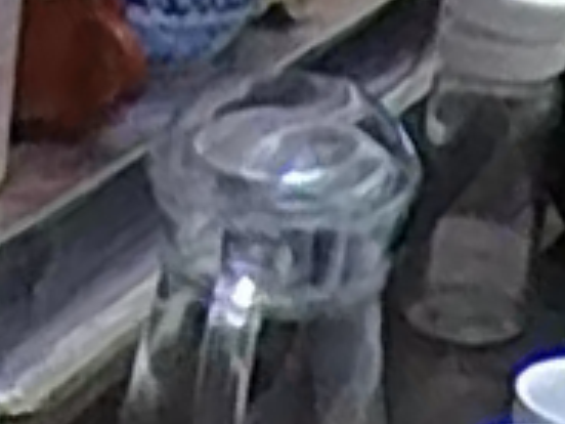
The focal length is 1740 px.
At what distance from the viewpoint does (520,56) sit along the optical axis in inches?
37.13

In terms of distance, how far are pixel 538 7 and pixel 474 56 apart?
0.146 ft

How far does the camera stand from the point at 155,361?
0.688 metres

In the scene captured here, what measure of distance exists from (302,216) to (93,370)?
0.431 feet

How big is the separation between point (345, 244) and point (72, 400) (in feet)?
0.456

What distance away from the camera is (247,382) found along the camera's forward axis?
0.607 metres

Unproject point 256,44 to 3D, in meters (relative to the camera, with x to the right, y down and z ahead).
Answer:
(-0.013, -0.084, 0.884)

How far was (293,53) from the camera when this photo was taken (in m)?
0.936

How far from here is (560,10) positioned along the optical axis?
0.951 meters

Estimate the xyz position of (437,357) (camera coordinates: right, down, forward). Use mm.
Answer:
(86, 81, 984)

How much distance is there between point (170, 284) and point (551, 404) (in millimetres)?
173

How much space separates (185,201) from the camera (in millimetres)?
647

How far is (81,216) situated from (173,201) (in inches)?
2.86

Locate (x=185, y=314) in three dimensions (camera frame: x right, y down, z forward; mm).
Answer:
(-38, 40, 685)

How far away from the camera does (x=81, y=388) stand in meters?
0.695

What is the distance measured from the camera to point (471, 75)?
93.3cm

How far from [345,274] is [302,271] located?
18 mm

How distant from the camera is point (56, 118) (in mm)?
741
